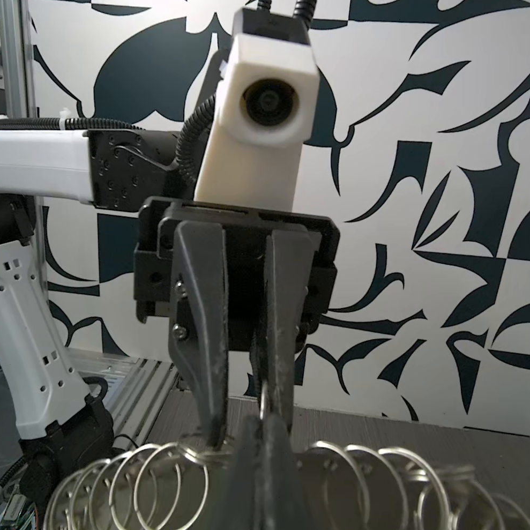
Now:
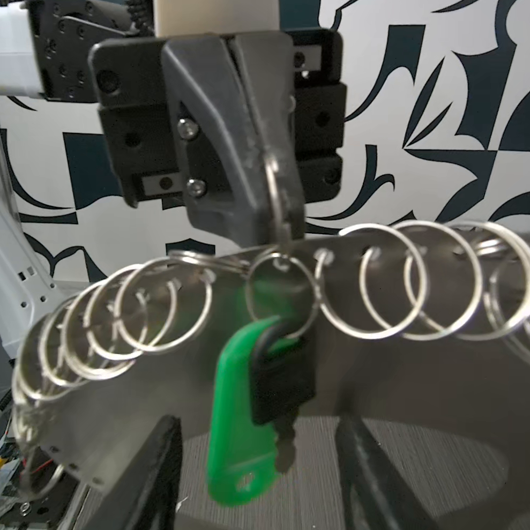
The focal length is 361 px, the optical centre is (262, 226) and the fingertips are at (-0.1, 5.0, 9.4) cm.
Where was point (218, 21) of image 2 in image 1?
[249, 197]
